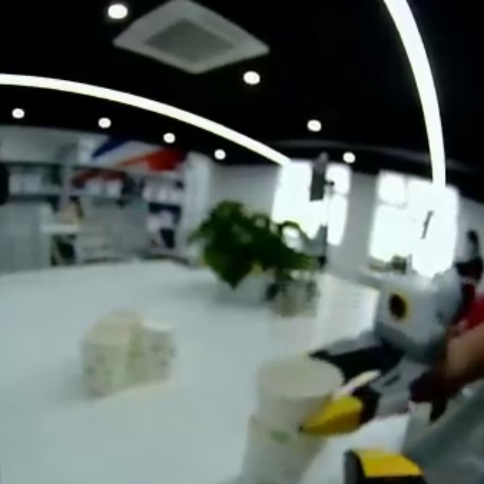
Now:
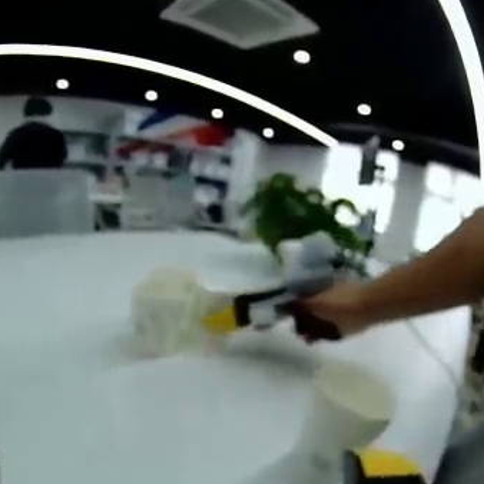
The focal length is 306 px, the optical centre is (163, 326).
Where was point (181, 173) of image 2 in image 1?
[134, 200]
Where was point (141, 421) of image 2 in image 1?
[95, 456]
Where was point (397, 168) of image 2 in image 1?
[348, 180]
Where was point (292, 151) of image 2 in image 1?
[244, 171]
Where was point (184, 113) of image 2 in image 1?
[137, 139]
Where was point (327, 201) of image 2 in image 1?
[273, 224]
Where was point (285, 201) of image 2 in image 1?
[232, 228]
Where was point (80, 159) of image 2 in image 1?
[36, 190]
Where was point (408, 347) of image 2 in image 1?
hidden
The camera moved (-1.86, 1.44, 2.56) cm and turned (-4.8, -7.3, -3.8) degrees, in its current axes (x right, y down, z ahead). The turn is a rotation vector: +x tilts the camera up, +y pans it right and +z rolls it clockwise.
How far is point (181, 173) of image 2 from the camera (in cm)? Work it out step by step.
In image 1: (134, 200)
Lens distortion: too large to triangulate
Depth ≈ 408.5 cm
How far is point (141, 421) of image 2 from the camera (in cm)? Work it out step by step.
In image 1: (95, 456)
Lens distortion: too large to triangulate
Depth ≈ 29.2 cm
